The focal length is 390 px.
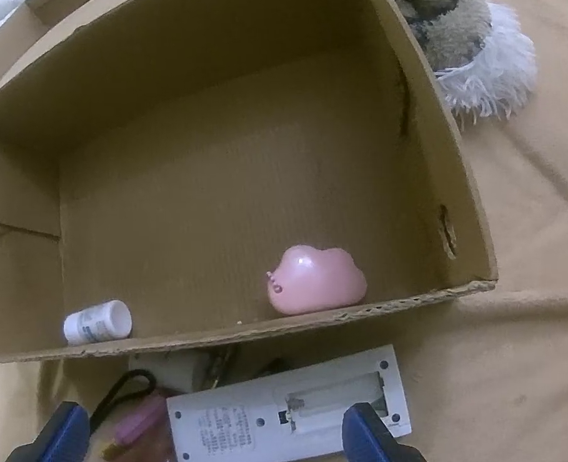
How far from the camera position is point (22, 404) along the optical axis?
0.236 m

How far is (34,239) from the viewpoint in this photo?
0.834ft

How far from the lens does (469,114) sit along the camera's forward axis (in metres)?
0.241

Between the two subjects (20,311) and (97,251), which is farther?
(97,251)

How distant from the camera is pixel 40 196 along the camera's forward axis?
0.887ft

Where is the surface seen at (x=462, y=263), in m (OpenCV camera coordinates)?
(0.072, 0.010, 0.143)

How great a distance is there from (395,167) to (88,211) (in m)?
0.229

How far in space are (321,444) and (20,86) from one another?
11.08 inches

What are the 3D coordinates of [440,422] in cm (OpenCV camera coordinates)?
(7.8, 8.6, 15.7)

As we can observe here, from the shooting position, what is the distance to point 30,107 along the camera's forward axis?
22.4 centimetres

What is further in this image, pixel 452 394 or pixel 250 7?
pixel 250 7

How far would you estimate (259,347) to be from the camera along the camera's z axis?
207 millimetres

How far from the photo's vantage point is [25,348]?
217mm

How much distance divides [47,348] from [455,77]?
0.354 m

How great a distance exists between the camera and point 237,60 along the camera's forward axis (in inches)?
9.74

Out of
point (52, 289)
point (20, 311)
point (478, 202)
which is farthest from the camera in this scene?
point (52, 289)

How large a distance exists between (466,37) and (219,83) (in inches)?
7.30

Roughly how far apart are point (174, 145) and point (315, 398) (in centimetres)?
19.7

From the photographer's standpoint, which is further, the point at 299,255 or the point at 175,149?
the point at 175,149

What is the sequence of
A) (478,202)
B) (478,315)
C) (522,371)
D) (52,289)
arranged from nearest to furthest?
(478,202), (522,371), (478,315), (52,289)

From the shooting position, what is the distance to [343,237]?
0.220 metres

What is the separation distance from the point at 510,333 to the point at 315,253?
11.3 centimetres

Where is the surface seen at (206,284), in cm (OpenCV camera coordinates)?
(-4.8, 3.3, 23.5)
